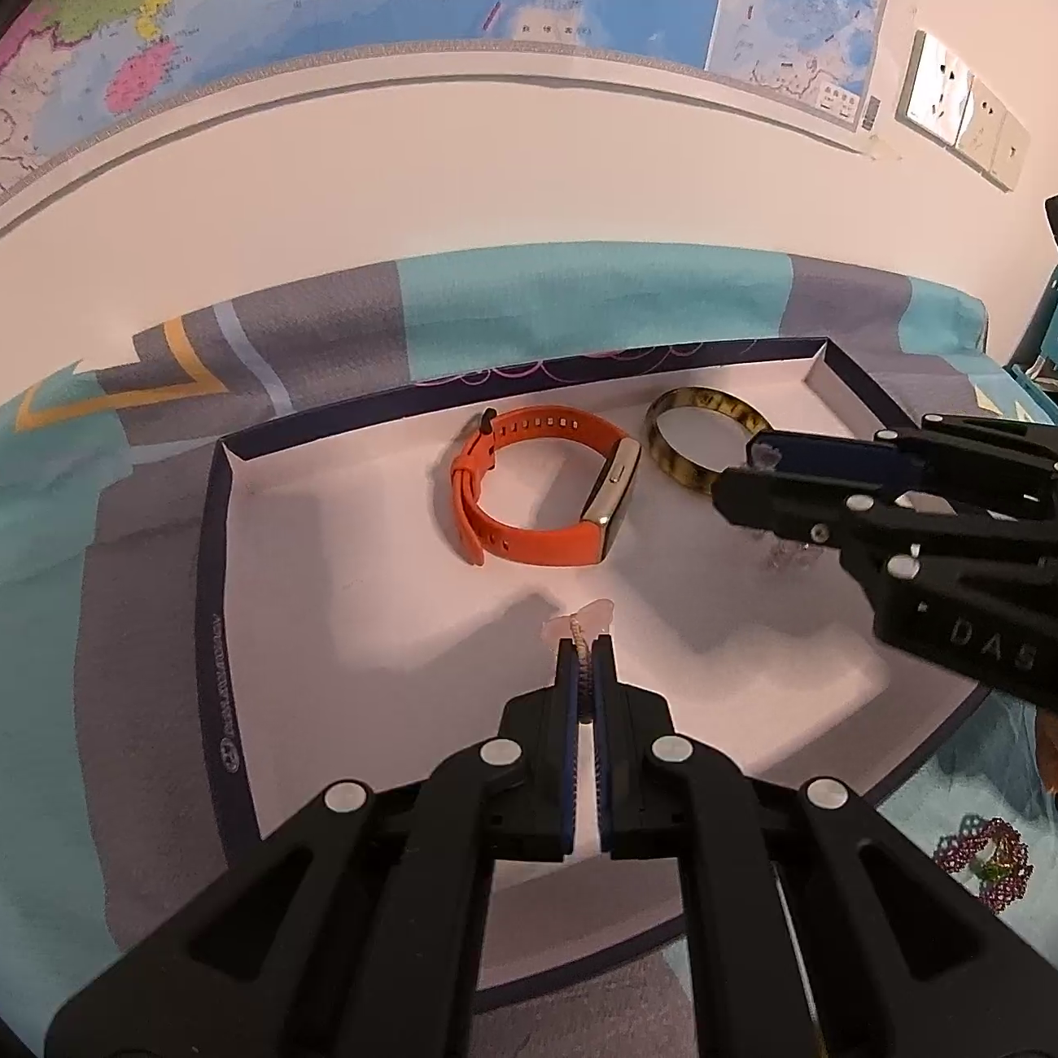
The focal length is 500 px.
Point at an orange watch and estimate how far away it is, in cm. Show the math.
Position in the image: (577, 545)
Opposite edges: (452, 483), (630, 487)
Apparent size = √((630 − 452)² + (487 − 483)²) = 178 px
Physical size ≈ 5.8 cm
Depth = focal length × physical size ÷ apparent size = 500 × 5.8 ÷ 178 = 16.3 cm
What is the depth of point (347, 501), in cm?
17.0
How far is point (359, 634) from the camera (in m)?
0.14
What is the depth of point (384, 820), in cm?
6.5
